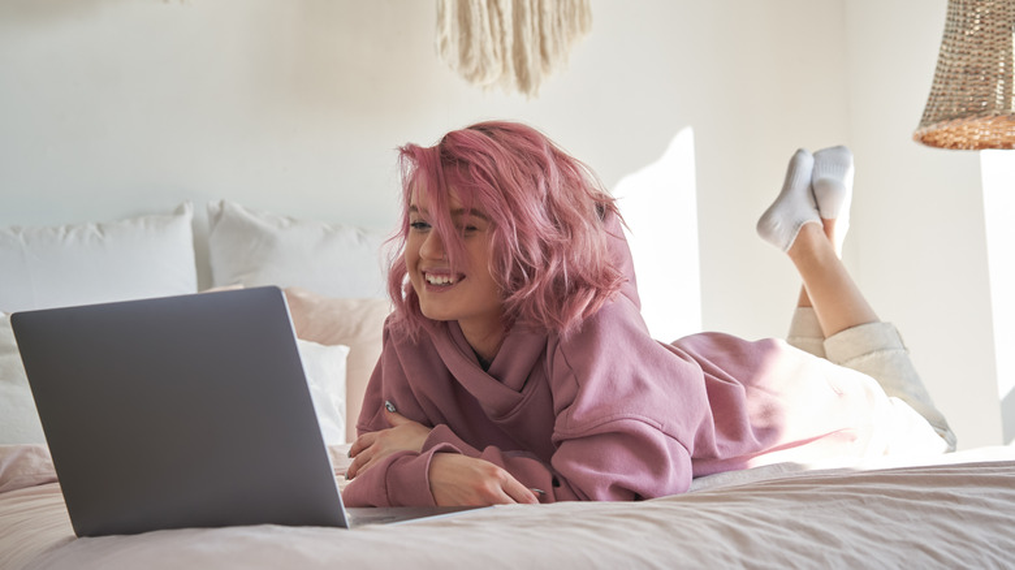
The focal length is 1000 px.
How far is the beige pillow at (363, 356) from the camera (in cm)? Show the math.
Edge pixels: (348, 298), (348, 441)
Actual size ~ 32.3 cm
Size in the image = 441 - 298 = 143 px
Depth = focal length * actual size / size in the image = 1000 * 32.3 / 143 = 225.9 cm
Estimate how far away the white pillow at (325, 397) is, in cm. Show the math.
Edge pixels: (331, 345), (327, 445)
Actual size ~ 20.7 cm
Size in the image = sqrt((331 - 327)**2 + (445 - 345)**2) = 100 px
Depth = focal length * actual size / size in the image = 1000 * 20.7 / 100 = 207.0 cm
